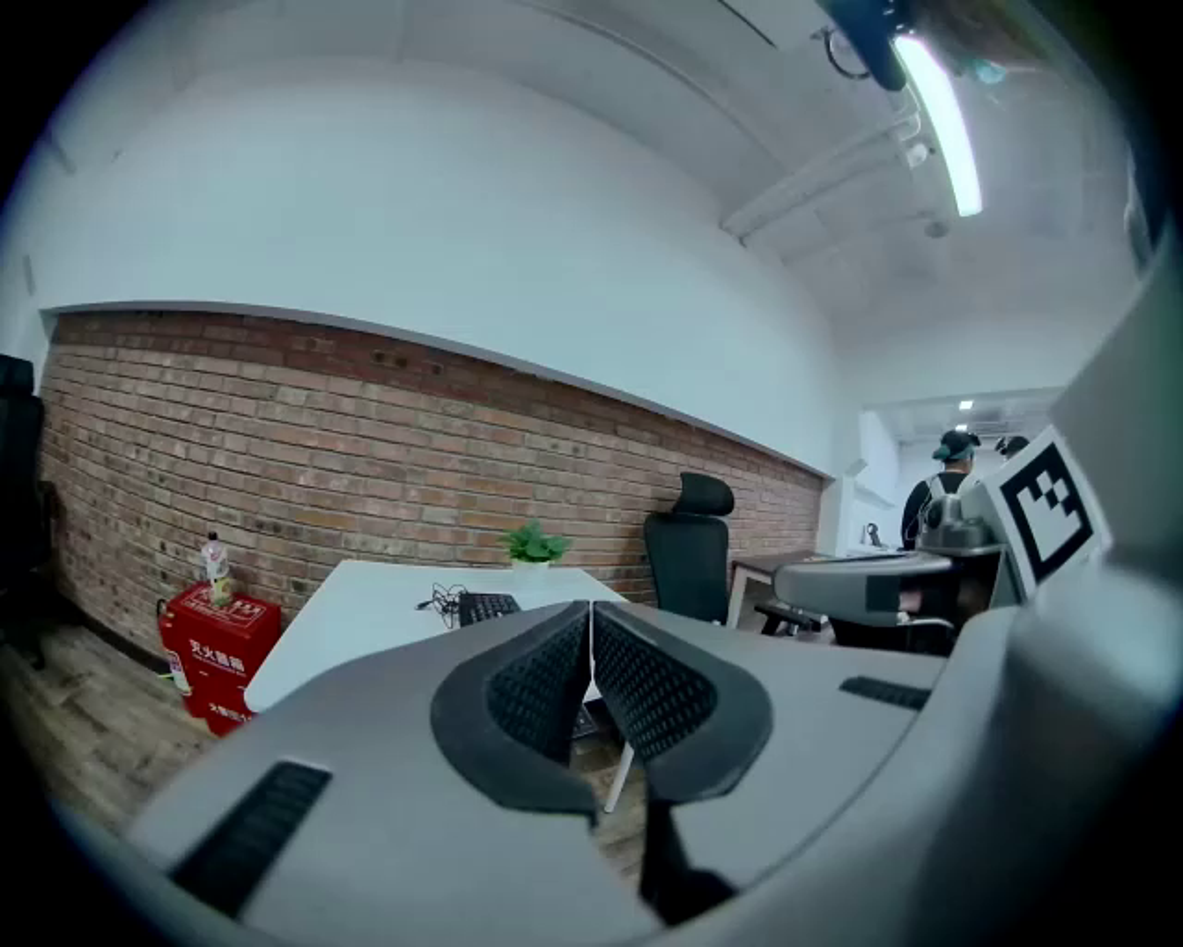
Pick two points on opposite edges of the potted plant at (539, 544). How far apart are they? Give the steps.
True span ≈ 14.0 cm
Edge pixels: (511, 559), (555, 536)
Span in the image = √((555 - 511)² + (559 - 536)²) = 50 px
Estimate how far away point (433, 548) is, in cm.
82.2
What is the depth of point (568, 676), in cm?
8.7
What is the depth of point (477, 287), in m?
0.749
